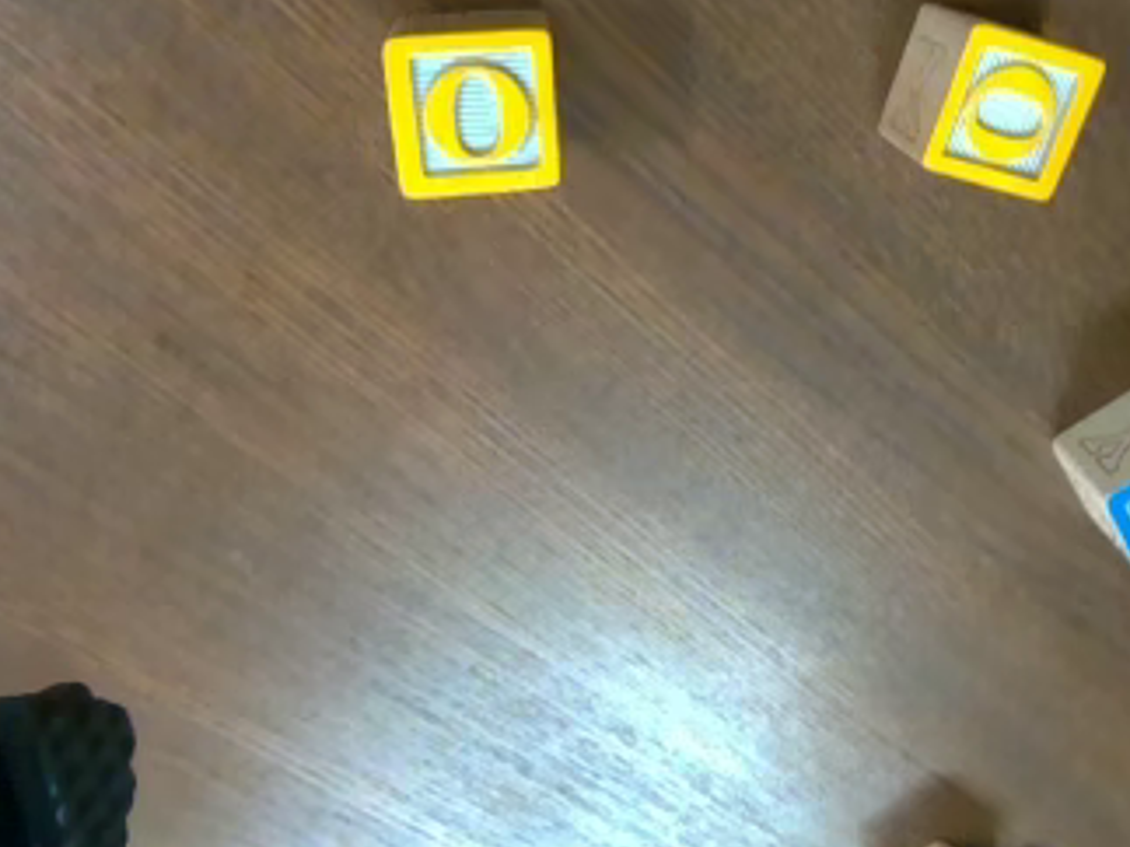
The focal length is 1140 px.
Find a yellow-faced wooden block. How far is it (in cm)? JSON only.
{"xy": [463, 61], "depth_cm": 20.7}
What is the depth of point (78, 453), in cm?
25.8
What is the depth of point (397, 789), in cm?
31.0
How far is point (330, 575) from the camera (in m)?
0.28
